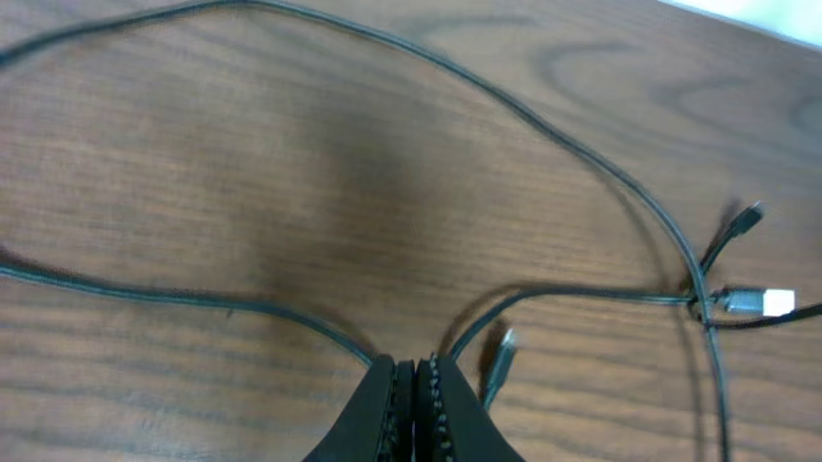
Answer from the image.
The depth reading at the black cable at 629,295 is 24 cm.
